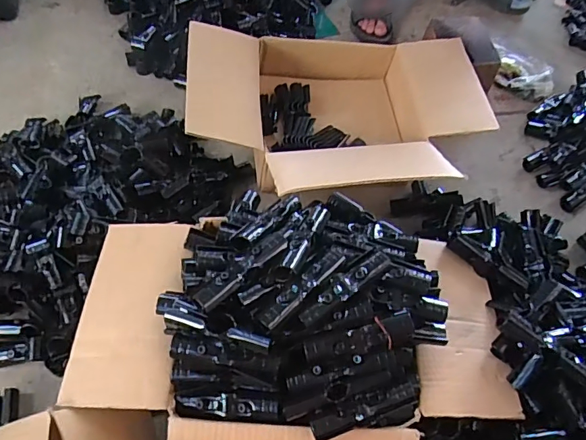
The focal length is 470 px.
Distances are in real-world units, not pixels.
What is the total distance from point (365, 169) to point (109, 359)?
1.579 ft

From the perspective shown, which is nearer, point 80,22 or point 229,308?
point 229,308

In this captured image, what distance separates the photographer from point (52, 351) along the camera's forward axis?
0.69 metres

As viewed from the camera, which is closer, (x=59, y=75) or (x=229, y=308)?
(x=229, y=308)

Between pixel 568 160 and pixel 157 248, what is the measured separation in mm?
898

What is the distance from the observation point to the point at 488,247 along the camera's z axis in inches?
29.18

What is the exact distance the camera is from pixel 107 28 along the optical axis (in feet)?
3.96

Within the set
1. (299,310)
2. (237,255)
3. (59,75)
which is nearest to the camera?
(299,310)

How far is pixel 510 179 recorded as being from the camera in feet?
3.41

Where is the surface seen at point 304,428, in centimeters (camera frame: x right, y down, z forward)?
(1.4, 25.0, 56.4)

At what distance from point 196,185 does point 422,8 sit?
99.7 cm

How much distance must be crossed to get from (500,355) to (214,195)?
1.730ft

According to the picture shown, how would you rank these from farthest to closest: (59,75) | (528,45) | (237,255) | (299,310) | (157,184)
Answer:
1. (528,45)
2. (59,75)
3. (157,184)
4. (237,255)
5. (299,310)

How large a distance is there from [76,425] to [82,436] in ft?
0.05

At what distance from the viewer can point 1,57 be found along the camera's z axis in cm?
111.1

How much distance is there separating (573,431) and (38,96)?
1151 millimetres

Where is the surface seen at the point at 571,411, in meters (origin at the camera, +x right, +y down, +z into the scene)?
(0.347, 0.240, 0.587)

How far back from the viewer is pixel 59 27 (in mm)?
1196

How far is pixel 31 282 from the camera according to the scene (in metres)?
0.72

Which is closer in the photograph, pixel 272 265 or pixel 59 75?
pixel 272 265

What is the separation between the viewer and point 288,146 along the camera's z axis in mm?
928

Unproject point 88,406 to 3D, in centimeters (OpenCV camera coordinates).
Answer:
(-24.4, 22.3, 56.3)

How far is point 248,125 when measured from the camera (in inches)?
32.77
